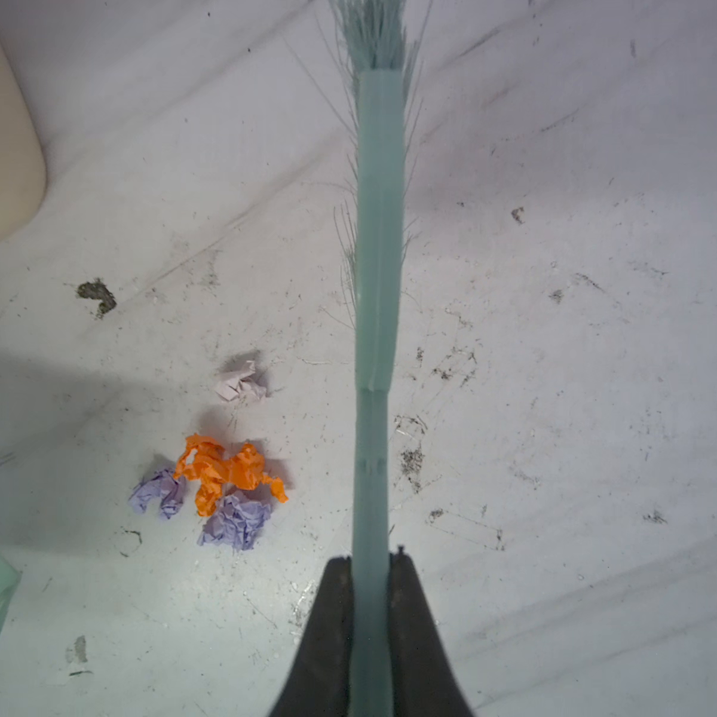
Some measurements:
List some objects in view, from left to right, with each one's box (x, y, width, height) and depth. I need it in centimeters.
1. purple crumpled paper: [128, 467, 54, 53], 27.7 cm
2. orange crumpled paper: [173, 434, 115, 83], 26.5 cm
3. purple crumpled paper: [198, 492, 74, 58], 26.8 cm
4. white crumpled paper: [215, 360, 53, 43], 27.3 cm

